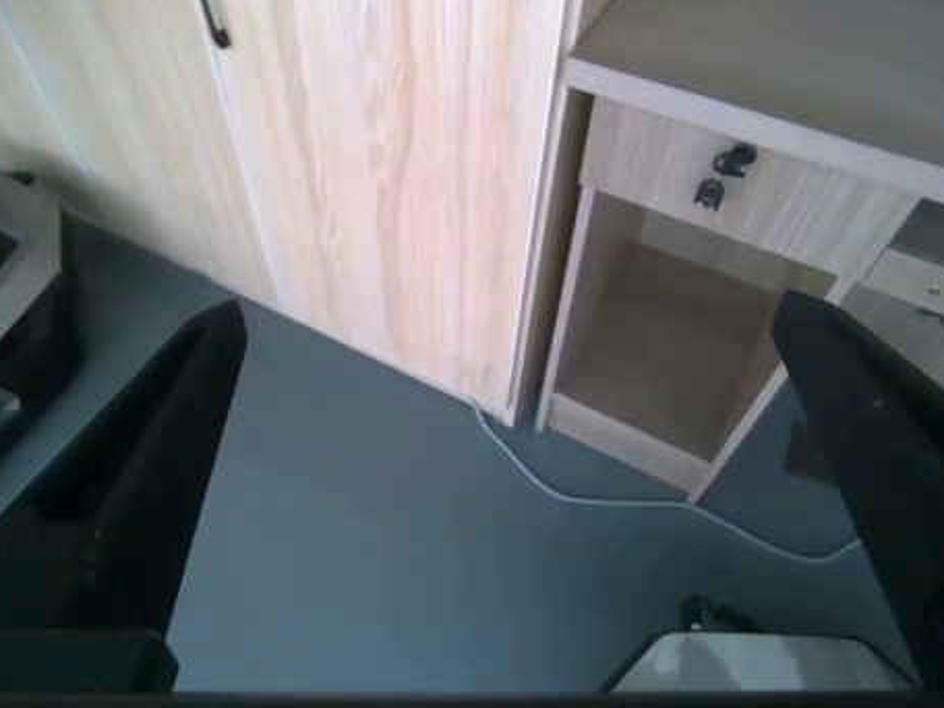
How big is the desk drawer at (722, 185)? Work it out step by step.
Physical size ≈ 29.5 cm
Edges: (589, 144), (889, 238)
Size in the image = √((889 - 589)² + (238 - 144)²) = 314 px
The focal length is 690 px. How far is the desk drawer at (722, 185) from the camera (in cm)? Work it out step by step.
Distance = focal length × physical size / size in the image = 690 × 29.5 / 314 = 64.8 cm
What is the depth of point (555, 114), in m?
0.68
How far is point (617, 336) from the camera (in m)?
1.17
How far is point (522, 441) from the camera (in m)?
1.19
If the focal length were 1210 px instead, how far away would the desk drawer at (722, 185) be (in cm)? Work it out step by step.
Distance = focal length × physical size / size in the image = 1210 × 29.5 / 314 = 113.7 cm
